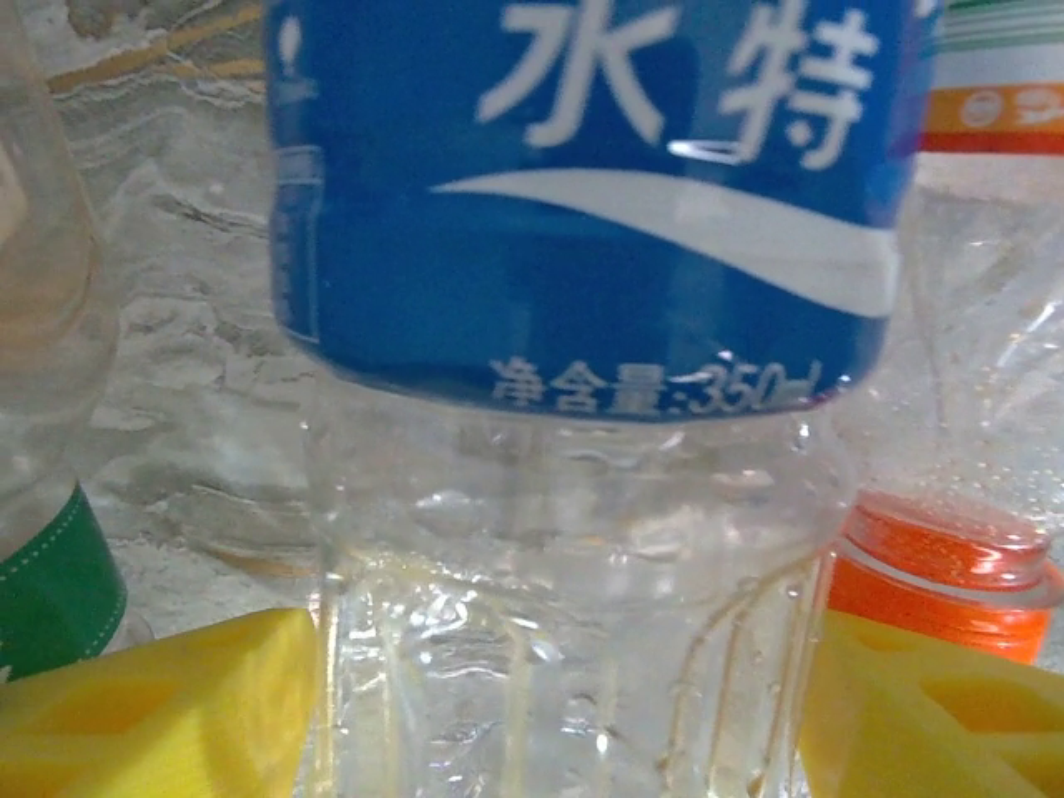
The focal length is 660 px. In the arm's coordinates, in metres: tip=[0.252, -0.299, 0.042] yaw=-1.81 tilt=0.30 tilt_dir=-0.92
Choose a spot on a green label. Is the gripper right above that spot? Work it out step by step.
Green label: at (59, 582)
Going straight down, the gripper lands at: (522, 563)
Gap right in the image: about -0.060 m
Gap up in the image: about 0.017 m, ignoring height (the point only appears below the landing spot because of the viewpoint)
Image right, in the arm's axes = (cos(yaw), sin(yaw)) = (cos(-1.81), sin(-1.81)) = (-0.237, -0.972)
Image up, in the arm's axes = (-sin(yaw), cos(yaw)) = (0.972, -0.237)
Move = gap right * image right + gap up * image up = -0.060 * (-0.237, -0.972) + 0.017 * (0.972, -0.237) = (0.031, 0.054) m
Goal = tip + move = (0.252, -0.299) + (0.031, 0.054) = (0.283, -0.245) m
Distance to move = sqrt(0.031^2 + 0.054^2) = 0.062 m
Lined up (within 0.02 m)? 0.062 >= 0.02, so no
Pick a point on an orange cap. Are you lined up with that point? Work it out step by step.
Orange cap: at (940, 574)
Going straight down, the gripper lands at: (522, 563)
Gap right in the image: about 0.047 m
Gap up in the image: about 0.015 m
Image right, in the arm's axes = (cos(yaw), sin(yaw)) = (cos(-1.81), sin(-1.81)) = (-0.237, -0.972)
Image up, in the arm's axes = (-sin(yaw), cos(yaw)) = (0.972, -0.237)
Move = gap right * image right + gap up * image up = 0.047 * (-0.237, -0.972) + 0.015 * (0.972, -0.237) = (0.003, -0.049) m
Goal = tip + move = (0.252, -0.299) + (0.003, -0.049) = (0.255, -0.348) m
Distance to move = sqrt(0.003^2 + (-0.049)^2) = 0.049 m
Lined up (within 0.02 m)? 0.049 >= 0.02, so no
